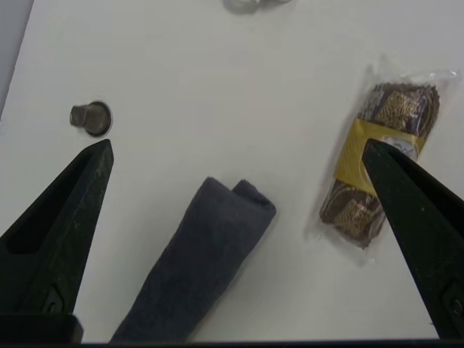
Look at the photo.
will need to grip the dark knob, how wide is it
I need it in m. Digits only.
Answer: 0.038
